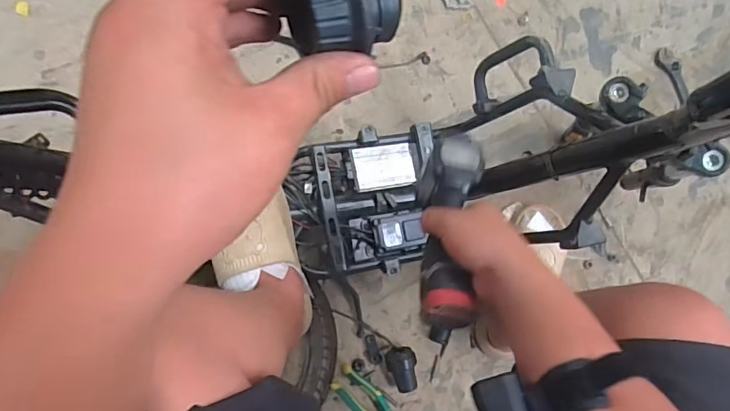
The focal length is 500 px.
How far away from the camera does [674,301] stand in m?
0.398

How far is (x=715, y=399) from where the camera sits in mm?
358

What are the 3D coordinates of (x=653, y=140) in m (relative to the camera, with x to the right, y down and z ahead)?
(0.305, -0.068, 0.516)

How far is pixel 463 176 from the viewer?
1.653ft

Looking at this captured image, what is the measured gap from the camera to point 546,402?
0.338 metres

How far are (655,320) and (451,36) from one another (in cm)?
73.1

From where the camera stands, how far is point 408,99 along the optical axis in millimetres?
958

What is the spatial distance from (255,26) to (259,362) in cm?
26.4

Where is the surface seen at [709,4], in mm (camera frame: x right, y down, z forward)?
(735, -426, 1051)

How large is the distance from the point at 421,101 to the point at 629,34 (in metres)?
0.465

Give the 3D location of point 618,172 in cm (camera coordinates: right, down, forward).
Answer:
(30.0, -3.9, 57.8)

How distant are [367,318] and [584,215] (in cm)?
41.3

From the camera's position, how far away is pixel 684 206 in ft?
3.177

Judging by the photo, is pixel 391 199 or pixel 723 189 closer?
pixel 391 199

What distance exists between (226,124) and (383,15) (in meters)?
0.093

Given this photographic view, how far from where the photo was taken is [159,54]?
16.5 cm

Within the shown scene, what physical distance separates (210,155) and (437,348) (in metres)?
0.775

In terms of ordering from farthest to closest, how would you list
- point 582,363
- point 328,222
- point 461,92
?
point 461,92, point 328,222, point 582,363

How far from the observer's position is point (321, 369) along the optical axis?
2.571 ft

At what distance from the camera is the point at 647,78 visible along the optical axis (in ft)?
3.345

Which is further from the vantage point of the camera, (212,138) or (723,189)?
(723,189)

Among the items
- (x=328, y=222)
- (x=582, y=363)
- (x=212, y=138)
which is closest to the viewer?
(x=212, y=138)

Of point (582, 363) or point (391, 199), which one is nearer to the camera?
point (582, 363)
